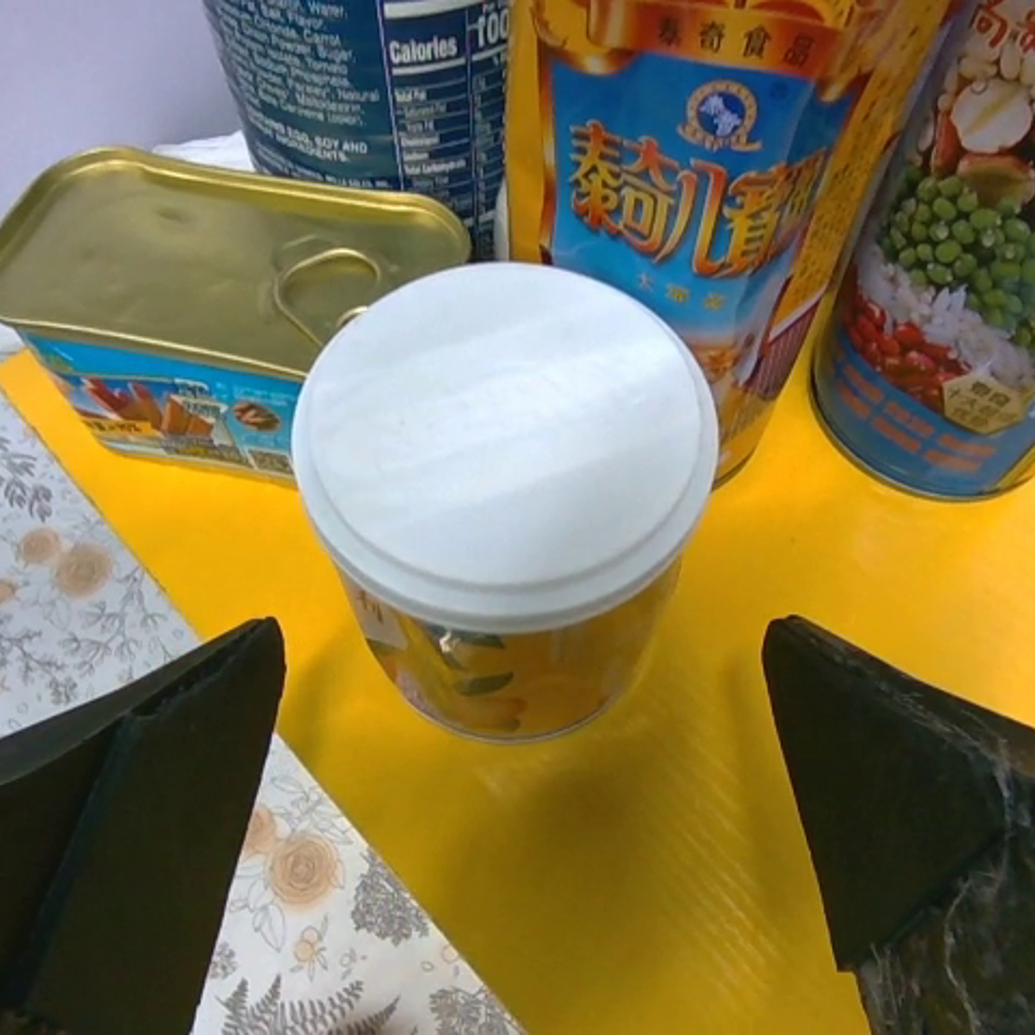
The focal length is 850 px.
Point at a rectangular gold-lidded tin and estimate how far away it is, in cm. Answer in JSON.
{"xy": [201, 259], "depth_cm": 17.8}
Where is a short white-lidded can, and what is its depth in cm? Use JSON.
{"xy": [505, 443], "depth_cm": 12.5}
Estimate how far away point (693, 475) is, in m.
0.123
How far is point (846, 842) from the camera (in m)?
0.112
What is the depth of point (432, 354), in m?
0.133
